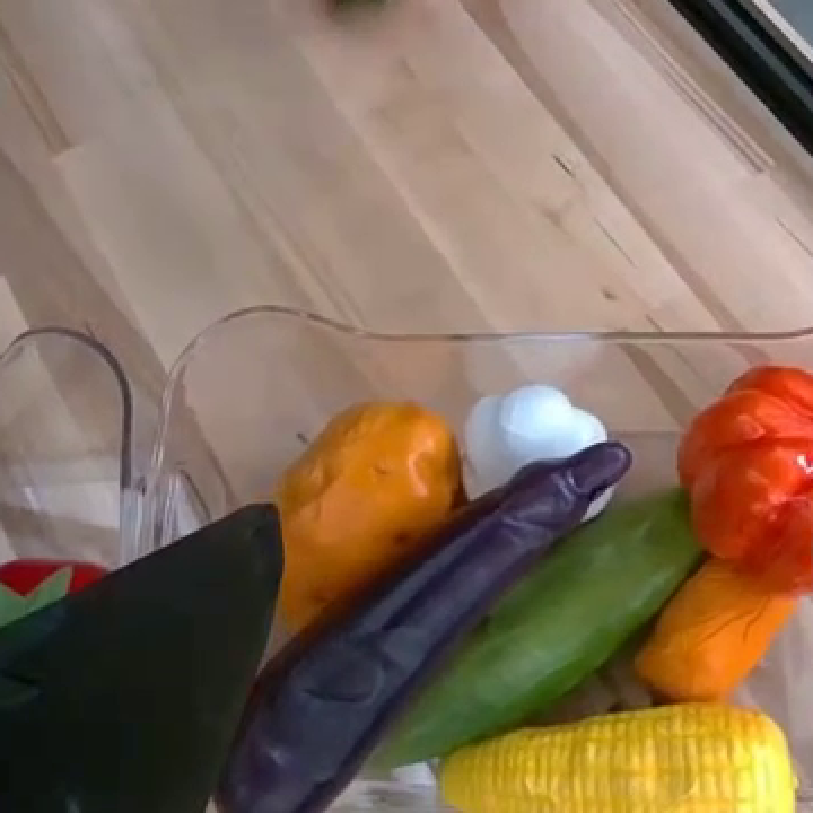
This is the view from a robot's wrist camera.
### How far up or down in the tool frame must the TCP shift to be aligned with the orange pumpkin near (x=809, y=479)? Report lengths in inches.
It's 1.7 in down in the gripper's frame.

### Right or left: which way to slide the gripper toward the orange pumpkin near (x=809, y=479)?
Right for the orange pumpkin near (x=809, y=479).

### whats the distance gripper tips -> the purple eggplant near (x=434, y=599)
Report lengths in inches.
Around 4.9 in to the purple eggplant near (x=434, y=599).

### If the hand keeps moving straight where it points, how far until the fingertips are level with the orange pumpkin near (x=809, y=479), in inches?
Something like 4.2 in.

